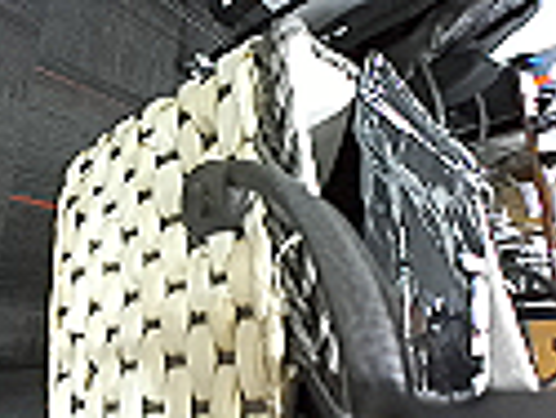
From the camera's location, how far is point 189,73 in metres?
1.306

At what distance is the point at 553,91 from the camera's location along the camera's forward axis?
1.937m

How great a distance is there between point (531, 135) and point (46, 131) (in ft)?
5.961

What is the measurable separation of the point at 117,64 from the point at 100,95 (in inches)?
4.78

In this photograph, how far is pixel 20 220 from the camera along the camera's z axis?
0.824m

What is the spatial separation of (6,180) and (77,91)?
30.2 centimetres

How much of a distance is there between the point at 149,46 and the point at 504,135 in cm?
207.2

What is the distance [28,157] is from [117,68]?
14.92 inches

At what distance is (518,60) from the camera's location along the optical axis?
1821 millimetres

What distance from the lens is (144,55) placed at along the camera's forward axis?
1.176 meters

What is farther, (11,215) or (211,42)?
(211,42)

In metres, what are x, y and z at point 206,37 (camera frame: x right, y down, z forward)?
(-0.253, -0.606, 1.411)

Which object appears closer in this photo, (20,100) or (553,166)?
(20,100)

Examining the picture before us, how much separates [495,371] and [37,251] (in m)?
0.866

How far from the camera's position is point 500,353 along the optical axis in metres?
0.408

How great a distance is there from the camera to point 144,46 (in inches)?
46.51

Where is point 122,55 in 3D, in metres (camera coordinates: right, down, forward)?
(-0.442, -0.436, 1.114)

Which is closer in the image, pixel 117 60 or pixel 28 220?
pixel 28 220

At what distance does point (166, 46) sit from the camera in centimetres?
125.4

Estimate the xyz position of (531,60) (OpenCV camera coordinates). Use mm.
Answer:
(1088, -641, 1797)

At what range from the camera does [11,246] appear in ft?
2.632

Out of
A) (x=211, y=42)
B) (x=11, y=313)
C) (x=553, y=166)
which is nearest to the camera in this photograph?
(x=11, y=313)

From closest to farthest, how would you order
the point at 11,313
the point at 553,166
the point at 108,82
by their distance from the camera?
the point at 11,313 → the point at 108,82 → the point at 553,166
